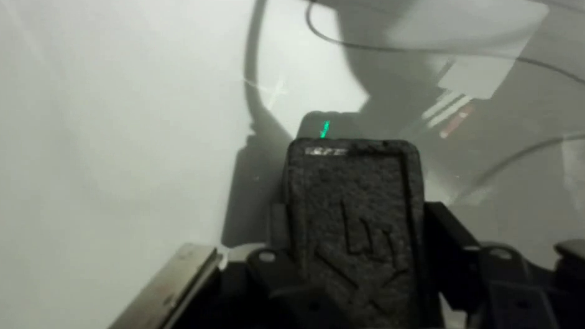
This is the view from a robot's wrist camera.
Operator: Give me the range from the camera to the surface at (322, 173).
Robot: 16.2 cm
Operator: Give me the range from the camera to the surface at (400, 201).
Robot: 16.0 cm
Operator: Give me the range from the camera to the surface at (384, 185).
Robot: 16.3 cm
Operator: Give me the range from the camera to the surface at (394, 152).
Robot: 16.8 cm
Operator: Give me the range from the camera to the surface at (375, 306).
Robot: 14.2 cm
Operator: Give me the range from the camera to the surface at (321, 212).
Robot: 15.5 cm
